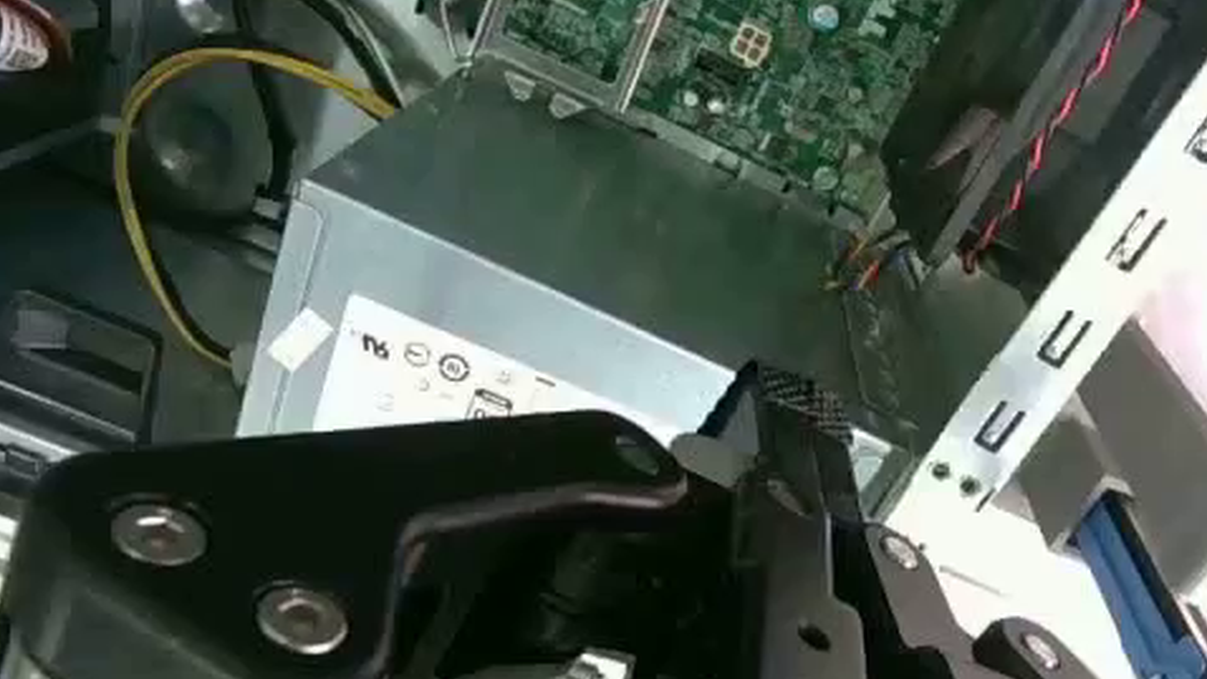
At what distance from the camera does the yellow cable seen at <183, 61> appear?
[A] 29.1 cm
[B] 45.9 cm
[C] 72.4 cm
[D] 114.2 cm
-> [A]
